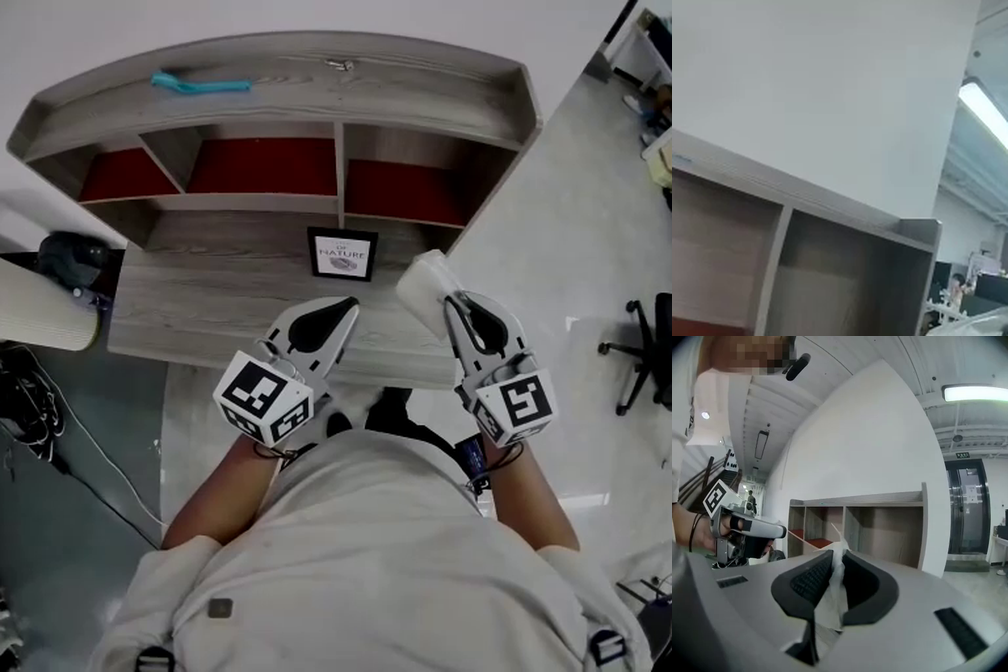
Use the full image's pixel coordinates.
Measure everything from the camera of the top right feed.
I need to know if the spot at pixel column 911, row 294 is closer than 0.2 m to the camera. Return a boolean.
False
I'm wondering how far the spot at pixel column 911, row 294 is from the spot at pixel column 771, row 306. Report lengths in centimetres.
Approximately 25 cm
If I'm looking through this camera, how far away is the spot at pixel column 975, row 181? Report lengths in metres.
Approximately 3.29 m
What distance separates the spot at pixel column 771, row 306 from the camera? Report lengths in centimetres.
Approximately 36 cm
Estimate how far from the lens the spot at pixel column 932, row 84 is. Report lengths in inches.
Approximately 24 in
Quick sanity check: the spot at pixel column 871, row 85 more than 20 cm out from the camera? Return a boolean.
True
